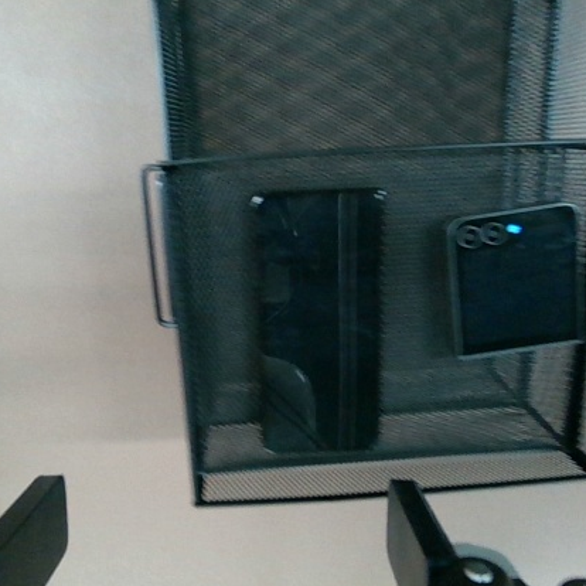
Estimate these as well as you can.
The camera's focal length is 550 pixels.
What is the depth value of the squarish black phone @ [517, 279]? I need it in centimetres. Looks like 30.4 cm.
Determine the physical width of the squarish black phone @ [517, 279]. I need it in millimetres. I'd estimate 74 mm.
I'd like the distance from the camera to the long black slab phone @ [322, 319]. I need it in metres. 0.315 m from the camera.
